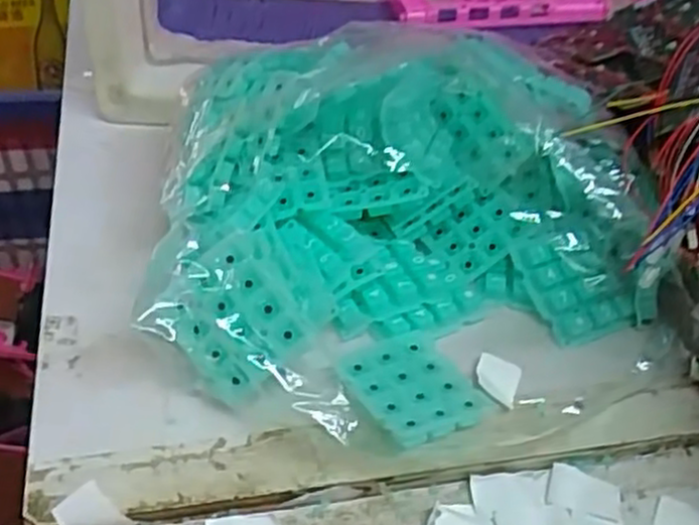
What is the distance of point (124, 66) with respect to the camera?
0.488 meters

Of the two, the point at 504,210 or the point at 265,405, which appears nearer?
the point at 265,405

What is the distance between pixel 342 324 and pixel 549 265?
11.1cm

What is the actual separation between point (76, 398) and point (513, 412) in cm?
19.2

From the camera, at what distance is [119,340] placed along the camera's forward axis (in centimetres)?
36.8

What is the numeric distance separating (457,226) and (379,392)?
0.117 meters

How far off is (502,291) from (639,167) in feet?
0.294

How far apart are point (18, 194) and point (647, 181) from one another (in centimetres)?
90.3

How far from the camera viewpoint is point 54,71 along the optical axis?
5.319 ft

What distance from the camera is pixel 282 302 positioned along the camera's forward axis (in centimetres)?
33.9

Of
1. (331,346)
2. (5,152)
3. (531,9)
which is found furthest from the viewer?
(5,152)

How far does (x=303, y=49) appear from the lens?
40.3cm

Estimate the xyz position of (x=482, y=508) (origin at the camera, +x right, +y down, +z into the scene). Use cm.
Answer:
(5.5, 10.1, 32.5)

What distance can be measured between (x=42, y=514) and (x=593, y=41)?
15.24 inches

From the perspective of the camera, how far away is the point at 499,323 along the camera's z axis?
39.5cm

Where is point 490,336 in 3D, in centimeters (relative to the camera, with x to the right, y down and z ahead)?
(6.8, 3.6, 38.7)

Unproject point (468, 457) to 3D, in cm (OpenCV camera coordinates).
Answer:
(5.0, 8.2, 33.5)

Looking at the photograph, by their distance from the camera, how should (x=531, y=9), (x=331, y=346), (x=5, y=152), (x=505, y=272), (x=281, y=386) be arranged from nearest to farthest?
(x=281, y=386)
(x=331, y=346)
(x=505, y=272)
(x=531, y=9)
(x=5, y=152)

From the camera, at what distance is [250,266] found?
341mm

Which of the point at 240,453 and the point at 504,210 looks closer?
the point at 240,453

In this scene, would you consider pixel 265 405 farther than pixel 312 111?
No

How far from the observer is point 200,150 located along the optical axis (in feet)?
1.279

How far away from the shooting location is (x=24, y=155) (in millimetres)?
1033
